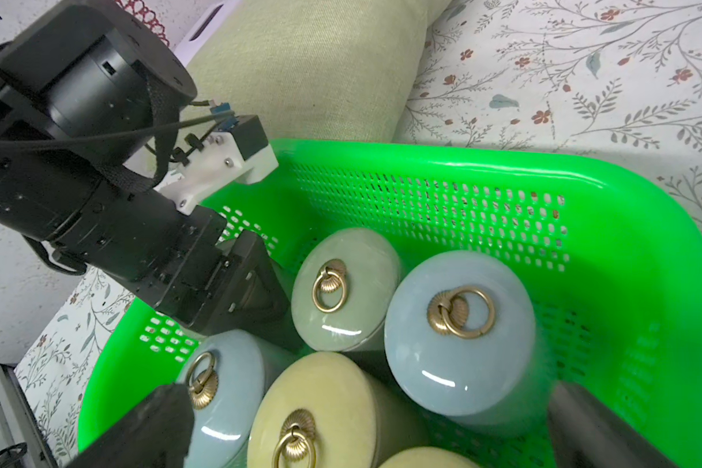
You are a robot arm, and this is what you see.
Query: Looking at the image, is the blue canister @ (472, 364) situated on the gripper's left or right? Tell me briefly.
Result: I'm going with right.
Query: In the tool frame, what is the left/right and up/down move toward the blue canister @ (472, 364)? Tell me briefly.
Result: It's 4.7 cm right and 6.1 cm down.
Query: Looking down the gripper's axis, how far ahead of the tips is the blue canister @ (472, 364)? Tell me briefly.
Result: Around 6.5 cm forward.
